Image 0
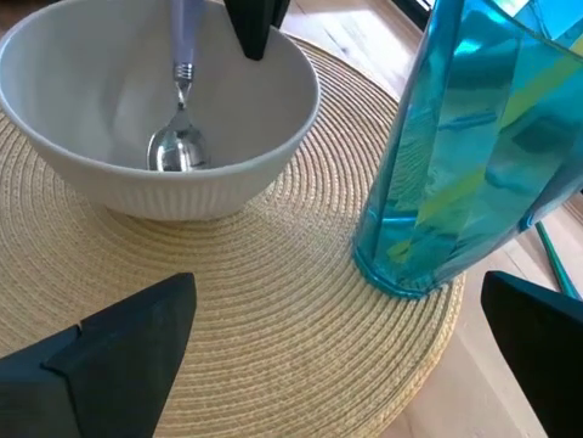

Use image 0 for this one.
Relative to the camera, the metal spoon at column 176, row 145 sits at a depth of 9.9 inches.
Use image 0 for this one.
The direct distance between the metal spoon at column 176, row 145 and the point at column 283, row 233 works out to 3.5 inches.
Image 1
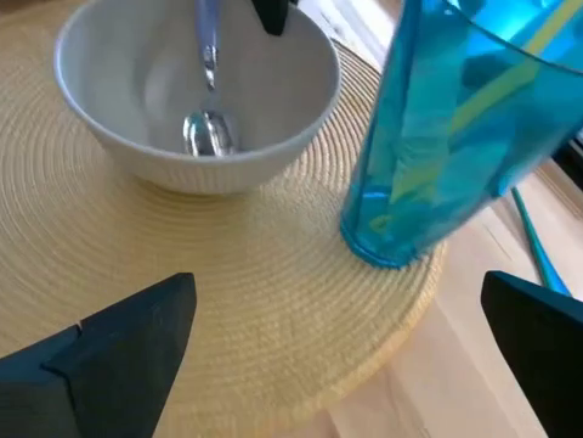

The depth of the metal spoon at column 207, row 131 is 10.4 inches.
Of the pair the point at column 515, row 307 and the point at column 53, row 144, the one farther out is the point at column 53, row 144.
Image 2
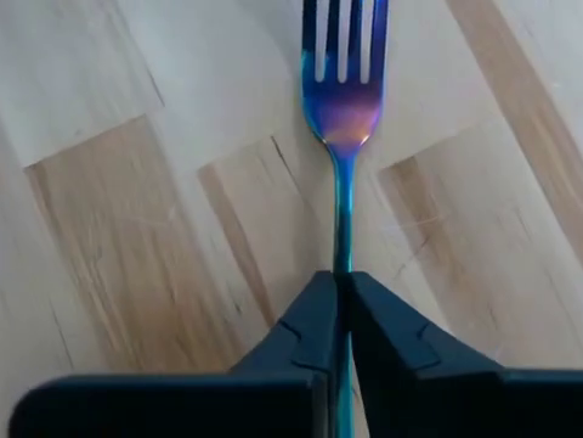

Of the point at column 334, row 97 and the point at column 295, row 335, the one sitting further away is the point at column 334, row 97.
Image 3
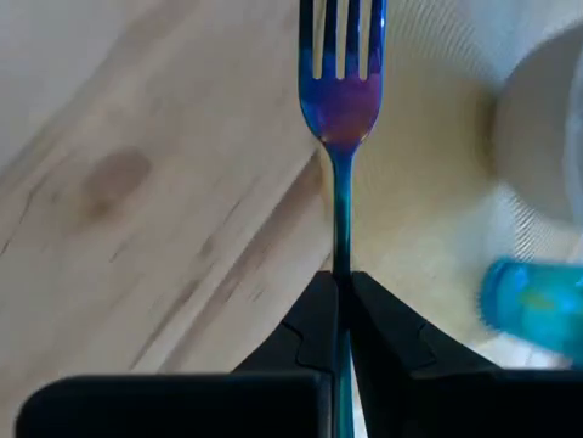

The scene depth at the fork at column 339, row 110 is 3.9 inches.
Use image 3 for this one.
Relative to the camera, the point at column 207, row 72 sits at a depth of 7.0 inches.
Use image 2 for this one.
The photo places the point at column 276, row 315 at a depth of 4.3 inches.
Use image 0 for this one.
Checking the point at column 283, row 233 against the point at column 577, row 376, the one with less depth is the point at column 577, row 376.
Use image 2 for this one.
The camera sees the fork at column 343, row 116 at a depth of 4.1 inches.
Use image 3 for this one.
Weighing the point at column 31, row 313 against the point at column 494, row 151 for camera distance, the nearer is the point at column 31, row 313.
